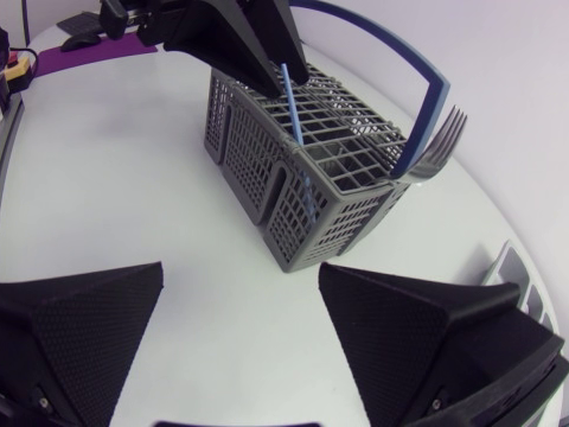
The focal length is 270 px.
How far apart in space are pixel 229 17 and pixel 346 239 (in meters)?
0.212

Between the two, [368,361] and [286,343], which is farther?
[286,343]

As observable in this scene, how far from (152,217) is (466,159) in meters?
0.710

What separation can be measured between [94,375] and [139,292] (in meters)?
0.034

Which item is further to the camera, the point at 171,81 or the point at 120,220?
the point at 171,81

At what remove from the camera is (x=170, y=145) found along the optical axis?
0.328 meters

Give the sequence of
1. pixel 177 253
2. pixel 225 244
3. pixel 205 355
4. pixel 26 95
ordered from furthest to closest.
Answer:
pixel 26 95 > pixel 225 244 > pixel 177 253 > pixel 205 355

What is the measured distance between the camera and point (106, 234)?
0.736 ft

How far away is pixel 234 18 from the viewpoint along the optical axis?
126 millimetres

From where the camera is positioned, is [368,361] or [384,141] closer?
[368,361]

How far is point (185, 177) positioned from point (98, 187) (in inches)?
4.17

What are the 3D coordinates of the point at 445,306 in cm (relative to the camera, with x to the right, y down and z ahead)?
(3.3, 1.9, 4.6)

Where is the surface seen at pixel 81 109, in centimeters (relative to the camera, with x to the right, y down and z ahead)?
(-32.9, -17.1, 32.5)

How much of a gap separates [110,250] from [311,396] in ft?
0.743

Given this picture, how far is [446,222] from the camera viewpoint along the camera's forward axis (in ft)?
1.317

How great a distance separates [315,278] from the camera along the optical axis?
0.268 meters

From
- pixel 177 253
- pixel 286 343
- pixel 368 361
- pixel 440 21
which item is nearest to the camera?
pixel 368 361

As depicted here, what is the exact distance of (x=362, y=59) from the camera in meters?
0.720

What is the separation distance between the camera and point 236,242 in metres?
0.267

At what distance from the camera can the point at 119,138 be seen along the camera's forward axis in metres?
0.310

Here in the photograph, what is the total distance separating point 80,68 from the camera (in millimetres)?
411

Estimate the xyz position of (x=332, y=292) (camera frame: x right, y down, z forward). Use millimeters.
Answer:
(18, 29, 96)

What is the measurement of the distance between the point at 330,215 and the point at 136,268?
0.135 meters
